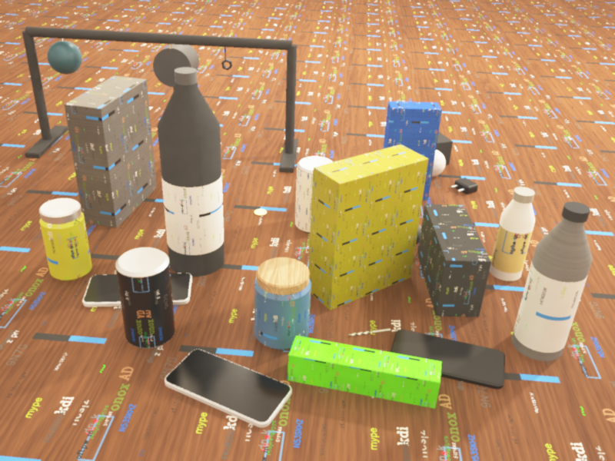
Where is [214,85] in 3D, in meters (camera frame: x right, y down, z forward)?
(-0.265, -0.410, 1.784)

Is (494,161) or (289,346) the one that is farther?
(494,161)

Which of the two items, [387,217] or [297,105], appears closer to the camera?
[387,217]

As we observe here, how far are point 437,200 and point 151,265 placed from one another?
0.643 meters

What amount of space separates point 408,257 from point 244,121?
0.733 meters

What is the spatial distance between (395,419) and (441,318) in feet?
0.700

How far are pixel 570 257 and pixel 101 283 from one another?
653 millimetres

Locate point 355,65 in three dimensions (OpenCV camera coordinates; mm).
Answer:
(154, -527, 2013)

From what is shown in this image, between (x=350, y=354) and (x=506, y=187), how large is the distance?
676mm

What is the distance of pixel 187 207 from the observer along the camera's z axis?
916mm

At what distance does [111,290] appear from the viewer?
3.039ft

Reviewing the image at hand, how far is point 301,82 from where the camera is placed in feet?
6.037

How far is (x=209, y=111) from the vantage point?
88.1 centimetres

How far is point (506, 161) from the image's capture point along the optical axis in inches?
55.34

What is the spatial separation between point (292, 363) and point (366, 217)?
22.9 cm

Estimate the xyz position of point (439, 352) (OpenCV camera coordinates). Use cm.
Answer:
(17.5, 16.2, 83.7)

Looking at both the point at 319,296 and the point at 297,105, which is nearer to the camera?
the point at 319,296

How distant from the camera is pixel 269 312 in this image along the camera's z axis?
0.806m

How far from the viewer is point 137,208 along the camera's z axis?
1.156 metres

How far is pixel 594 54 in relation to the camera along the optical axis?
88.90 inches

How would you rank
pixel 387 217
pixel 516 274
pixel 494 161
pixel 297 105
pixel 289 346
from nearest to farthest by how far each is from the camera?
pixel 289 346 → pixel 387 217 → pixel 516 274 → pixel 494 161 → pixel 297 105

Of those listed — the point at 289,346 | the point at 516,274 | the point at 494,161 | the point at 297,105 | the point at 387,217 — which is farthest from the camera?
the point at 297,105

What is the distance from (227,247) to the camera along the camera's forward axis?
1.053 metres
